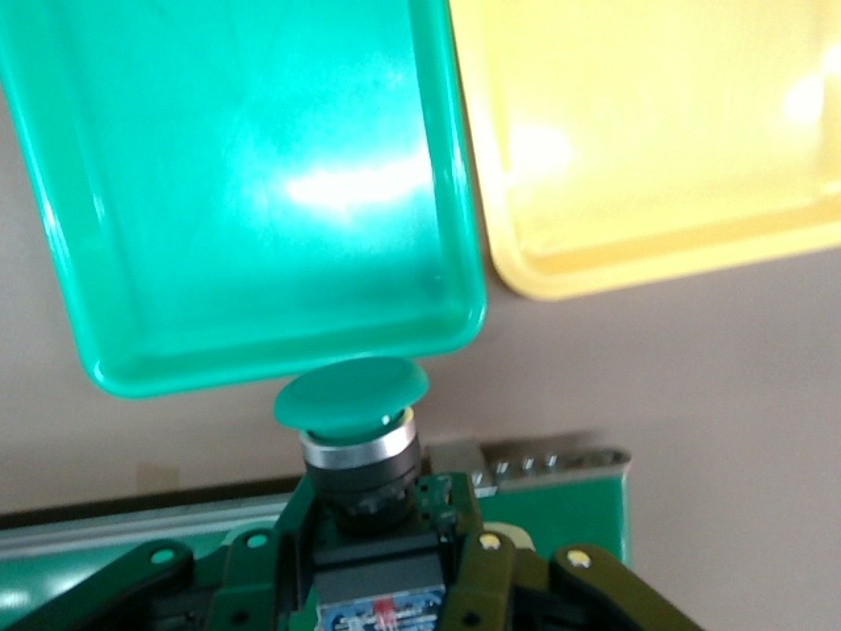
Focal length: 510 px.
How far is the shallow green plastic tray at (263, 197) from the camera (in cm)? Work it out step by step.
True span ≈ 24.8 cm
Opposite edges: (37, 203), (462, 148)
Apparent span = √((462 − 37)² + (203 − 148)²) = 429 px
Distance from the camera = focal length × true span / apparent span = 510 × 24.8 / 429 = 29.5 cm
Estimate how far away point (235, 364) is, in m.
0.32
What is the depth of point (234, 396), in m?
0.34
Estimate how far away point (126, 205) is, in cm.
31.8
